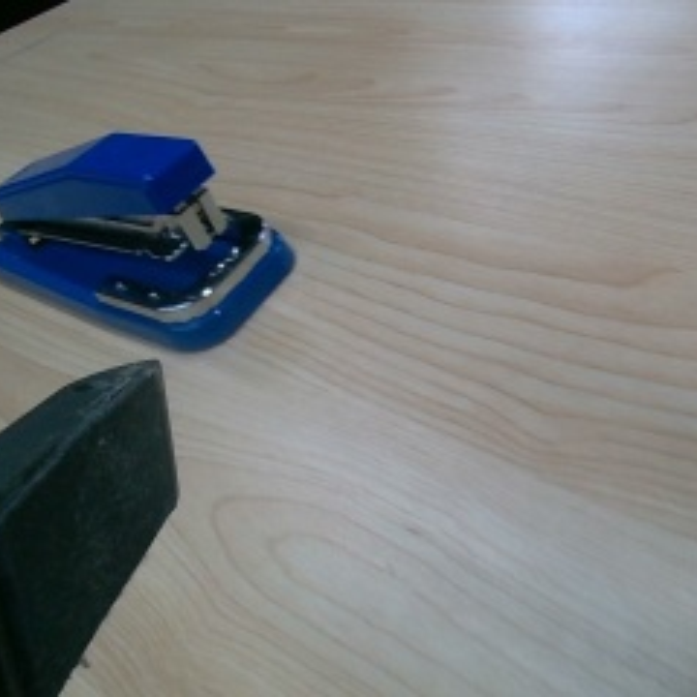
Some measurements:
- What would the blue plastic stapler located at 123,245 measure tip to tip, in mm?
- It's 106 millimeters long.
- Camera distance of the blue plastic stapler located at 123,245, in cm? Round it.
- I'd say 22 centimeters.
